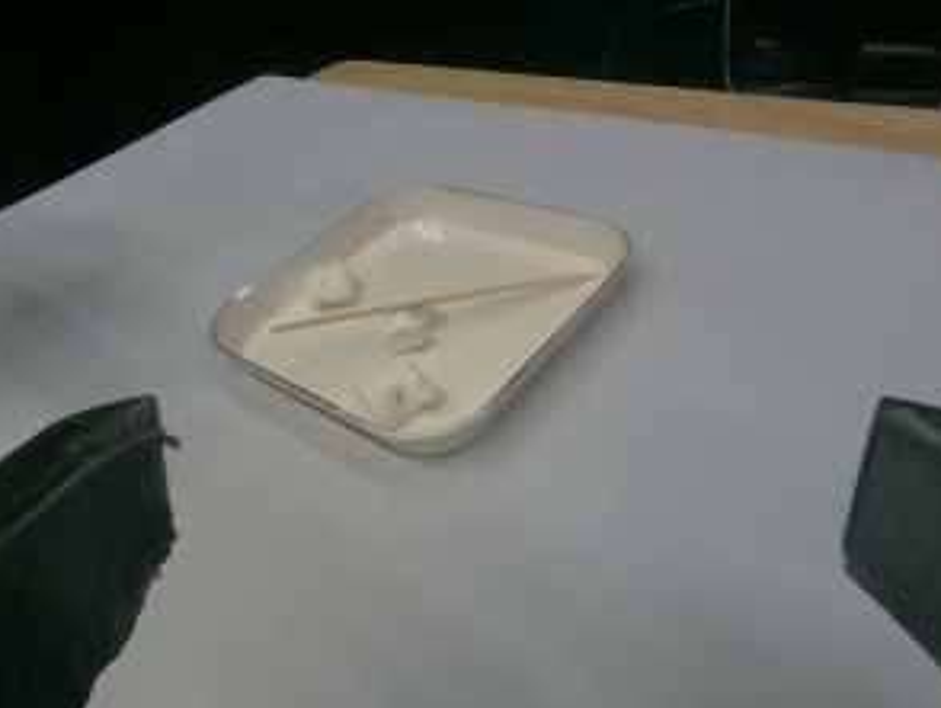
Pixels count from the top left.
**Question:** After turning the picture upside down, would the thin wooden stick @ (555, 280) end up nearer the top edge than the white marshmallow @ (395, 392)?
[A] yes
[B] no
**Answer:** [B] no

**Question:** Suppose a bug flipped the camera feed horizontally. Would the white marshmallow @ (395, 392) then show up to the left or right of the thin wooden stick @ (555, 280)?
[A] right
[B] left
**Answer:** [A] right

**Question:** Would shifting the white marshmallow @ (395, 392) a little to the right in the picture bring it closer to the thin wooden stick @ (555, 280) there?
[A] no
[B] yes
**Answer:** [B] yes

